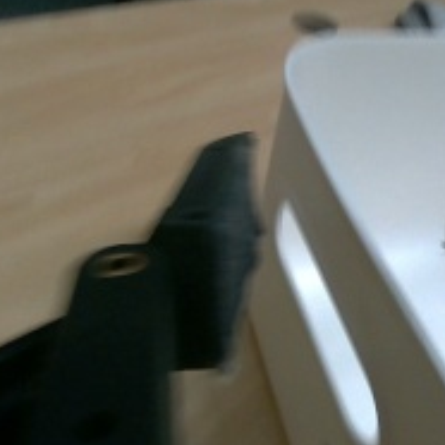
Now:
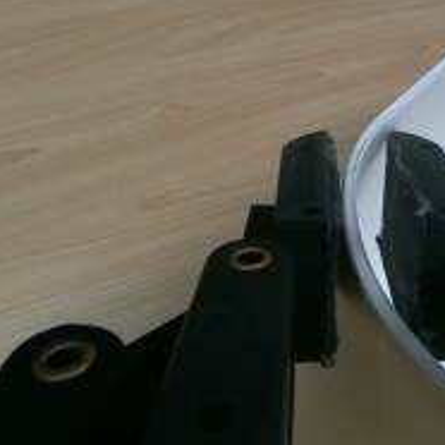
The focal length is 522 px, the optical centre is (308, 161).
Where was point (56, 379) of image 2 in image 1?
on the gripper
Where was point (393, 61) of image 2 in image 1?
hidden
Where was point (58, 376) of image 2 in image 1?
on the gripper
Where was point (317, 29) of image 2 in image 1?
[257, 79]
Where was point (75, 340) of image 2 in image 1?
on the gripper
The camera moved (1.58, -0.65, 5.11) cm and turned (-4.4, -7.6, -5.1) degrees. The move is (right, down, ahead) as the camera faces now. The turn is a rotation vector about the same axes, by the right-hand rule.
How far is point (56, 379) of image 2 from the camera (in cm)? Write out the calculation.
In image 1: it moves with the camera, so can't triangulate
Depth ≈ 5.7 cm
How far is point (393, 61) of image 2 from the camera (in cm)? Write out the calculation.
In image 1: hidden, so can't triangulate
Depth ≈ 37.3 cm
